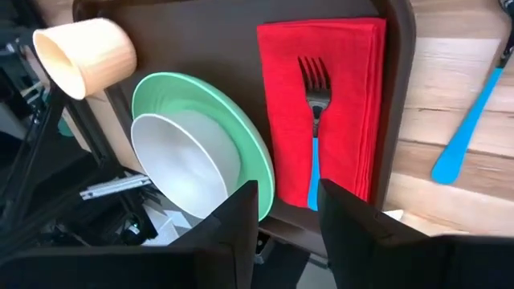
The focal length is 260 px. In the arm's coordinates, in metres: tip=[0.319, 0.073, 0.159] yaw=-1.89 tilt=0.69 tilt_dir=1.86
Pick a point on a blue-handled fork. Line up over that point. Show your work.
Blue-handled fork: pixel (316, 88)
Where the gripper would land: (380, 63)
Error right in the picture ≈ -0.050 m
Error up in the picture ≈ -0.039 m
Picture right, in the arm's axes = (cos(yaw), sin(yaw)) = (cos(-1.89), sin(-1.89)) = (-0.314, -0.949)
Picture up, in the arm's axes = (-sin(yaw), cos(yaw)) = (0.949, -0.314)
Move = error right × picture right + error up × picture up = -0.050 × (-0.314, -0.949) + (-0.039) × (0.949, -0.314) = (-0.021, 0.060) m
Goal = tip + move = (0.319, 0.073) + (-0.021, 0.060) = (0.298, 0.133) m
Distance to move = √((-0.021)² + 0.060²) = 0.064 m
Lined up before the move (within 0.02 m)? 0.064 ≥ 0.02, so no
